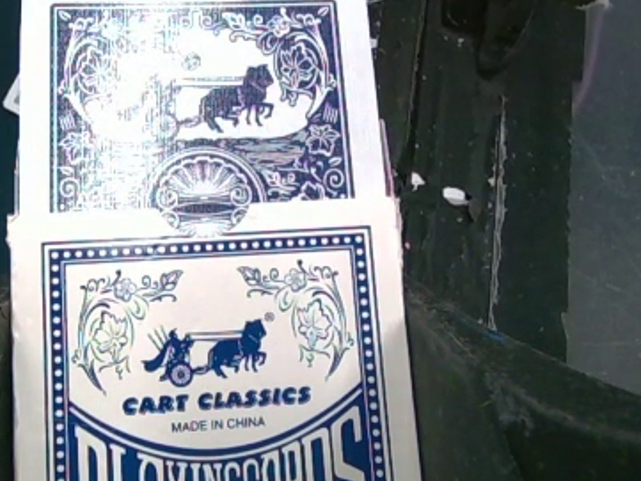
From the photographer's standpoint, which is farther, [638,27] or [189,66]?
[638,27]

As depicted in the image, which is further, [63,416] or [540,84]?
[540,84]

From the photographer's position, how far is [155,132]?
0.117 m

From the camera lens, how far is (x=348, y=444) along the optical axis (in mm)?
83

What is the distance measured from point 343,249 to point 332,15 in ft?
0.143

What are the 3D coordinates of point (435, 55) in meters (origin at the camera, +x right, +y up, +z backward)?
(0.083, 0.136, -0.519)

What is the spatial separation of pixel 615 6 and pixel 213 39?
544mm

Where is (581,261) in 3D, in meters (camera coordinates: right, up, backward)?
(0.178, -0.014, -0.511)

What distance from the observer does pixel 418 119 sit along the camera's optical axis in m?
0.503

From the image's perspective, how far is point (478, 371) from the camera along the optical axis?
0.084 meters

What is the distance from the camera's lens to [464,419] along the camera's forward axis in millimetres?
73

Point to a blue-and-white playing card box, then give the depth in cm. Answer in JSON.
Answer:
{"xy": [217, 419], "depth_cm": 10.9}

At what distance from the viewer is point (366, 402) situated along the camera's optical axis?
0.080 m

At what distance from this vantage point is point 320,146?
12.1 cm

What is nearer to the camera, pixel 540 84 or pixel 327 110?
pixel 327 110

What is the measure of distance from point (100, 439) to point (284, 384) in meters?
0.030

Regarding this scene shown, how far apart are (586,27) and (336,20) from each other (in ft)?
1.636

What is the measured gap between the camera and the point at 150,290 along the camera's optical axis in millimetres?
111
